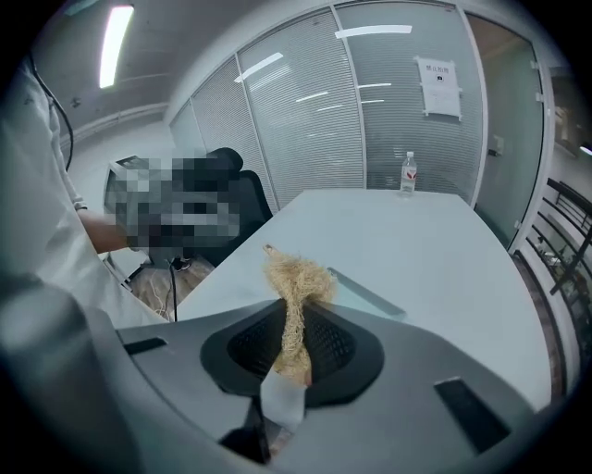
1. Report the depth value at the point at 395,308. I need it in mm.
206
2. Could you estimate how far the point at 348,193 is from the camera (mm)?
742
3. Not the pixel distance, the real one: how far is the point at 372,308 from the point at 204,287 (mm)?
435
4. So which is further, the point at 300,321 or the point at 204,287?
point at 204,287
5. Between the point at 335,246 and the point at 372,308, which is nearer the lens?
point at 372,308
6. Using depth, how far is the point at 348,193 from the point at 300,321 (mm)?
762
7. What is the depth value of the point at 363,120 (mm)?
840
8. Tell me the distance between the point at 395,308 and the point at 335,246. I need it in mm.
232
